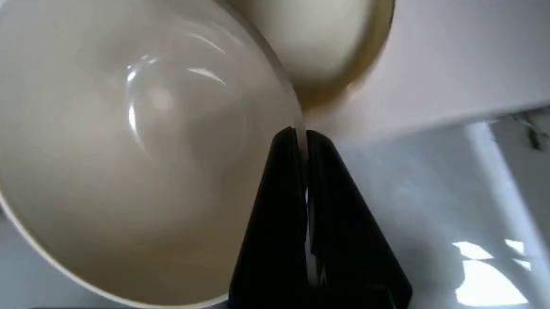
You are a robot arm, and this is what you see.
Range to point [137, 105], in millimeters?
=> around 184 mm
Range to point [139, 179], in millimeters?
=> around 190 mm
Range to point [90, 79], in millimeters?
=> around 171 mm
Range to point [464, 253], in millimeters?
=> around 539 mm
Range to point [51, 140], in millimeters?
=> around 171 mm
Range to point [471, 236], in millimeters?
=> around 532 mm
